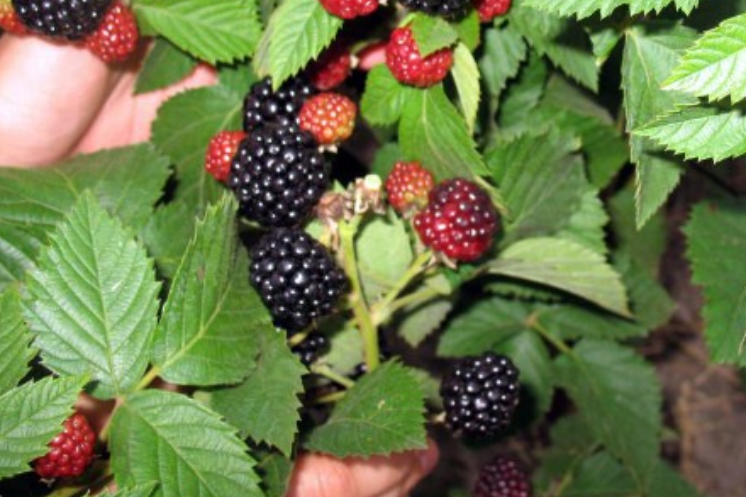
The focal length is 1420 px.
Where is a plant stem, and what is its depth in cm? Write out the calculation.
Location: (358, 294)
Edge pixels: (343, 223), (373, 368)
Size in the image = sqrt((373 - 343)^2 + (368 - 223)^2) = 148 px
Actual size: about 4.5 cm
Depth = focal length * actual size / size in the image = 1420 * 4.5 / 148 = 43.2 cm
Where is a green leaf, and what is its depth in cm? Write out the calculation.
Location: (94, 301)
Edge pixels: (82, 195), (104, 397)
Size in the image = sqrt((104 - 82)^2 + (397 - 195)^2) = 203 px
Actual size: about 5.7 cm
Depth = focal length * actual size / size in the image = 1420 * 5.7 / 203 = 39.9 cm
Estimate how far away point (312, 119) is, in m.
0.437
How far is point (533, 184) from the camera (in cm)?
48.1
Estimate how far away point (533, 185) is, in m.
0.481
